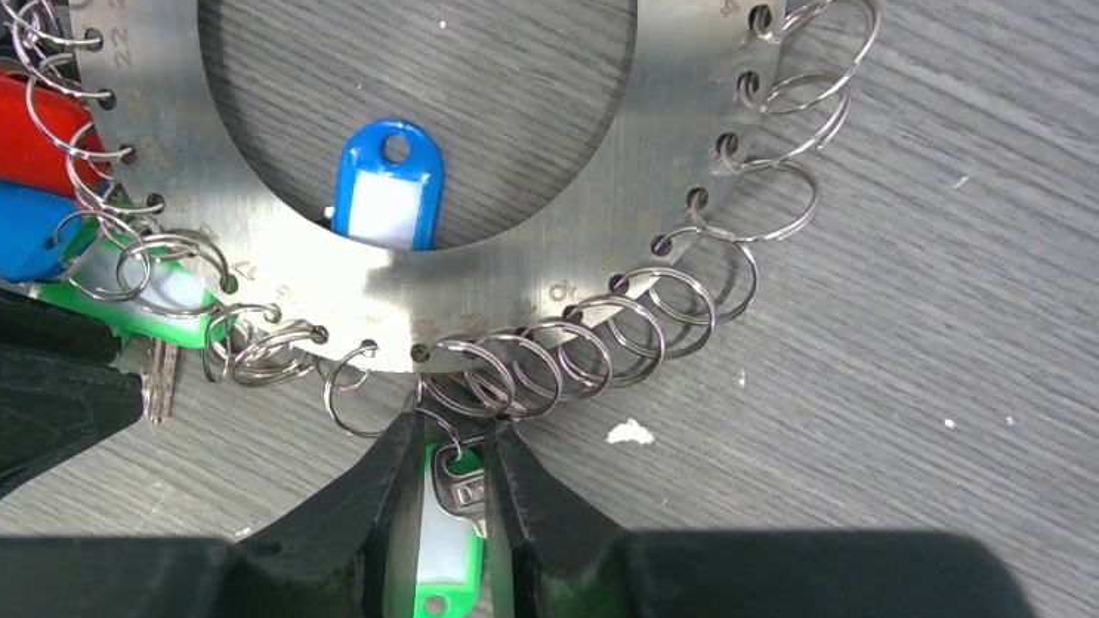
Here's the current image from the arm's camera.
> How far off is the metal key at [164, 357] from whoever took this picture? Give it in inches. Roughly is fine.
6 inches
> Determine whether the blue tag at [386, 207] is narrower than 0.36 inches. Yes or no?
No
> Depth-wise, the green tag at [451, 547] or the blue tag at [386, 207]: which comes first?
The blue tag
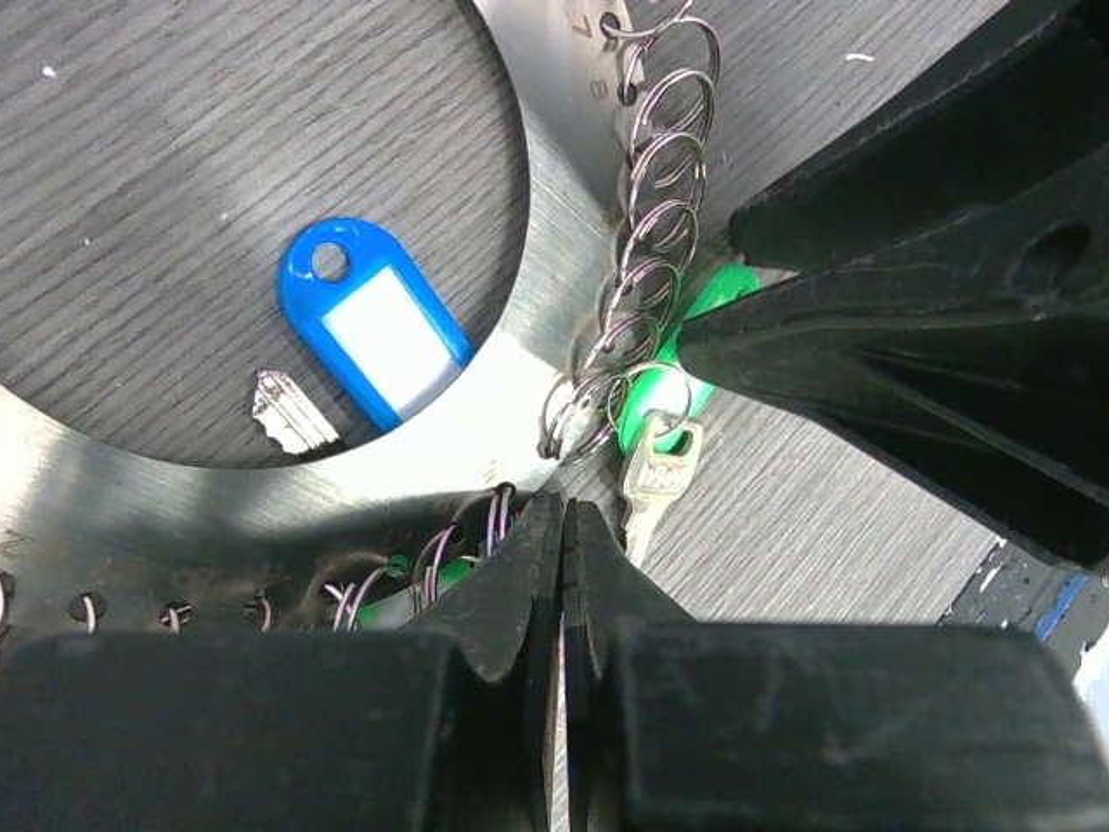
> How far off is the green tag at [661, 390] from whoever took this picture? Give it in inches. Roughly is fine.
6 inches
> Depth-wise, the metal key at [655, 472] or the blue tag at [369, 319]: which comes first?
The blue tag
